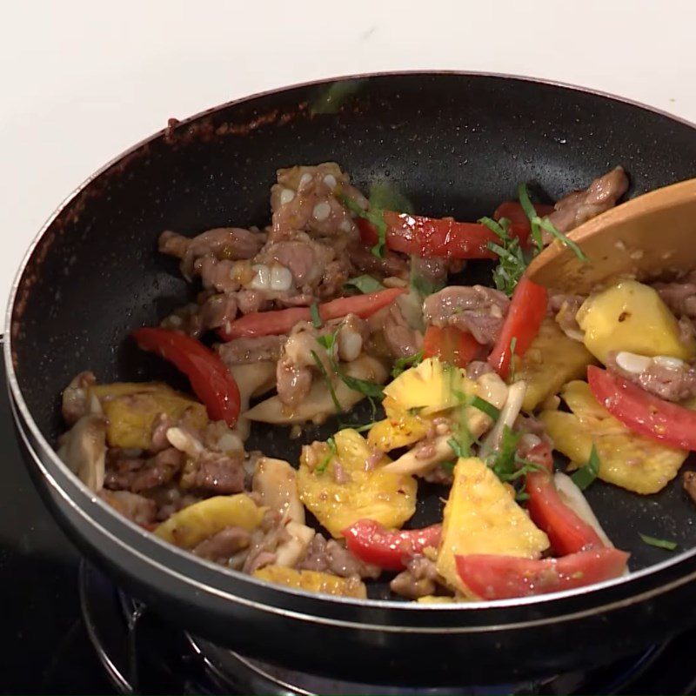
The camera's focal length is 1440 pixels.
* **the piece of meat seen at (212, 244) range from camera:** 52.2cm
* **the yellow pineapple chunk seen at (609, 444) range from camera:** 48.9cm
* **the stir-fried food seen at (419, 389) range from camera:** 48.7cm
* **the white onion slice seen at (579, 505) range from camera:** 47.3cm
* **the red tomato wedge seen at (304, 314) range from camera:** 51.8cm
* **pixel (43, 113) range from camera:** 58.6cm
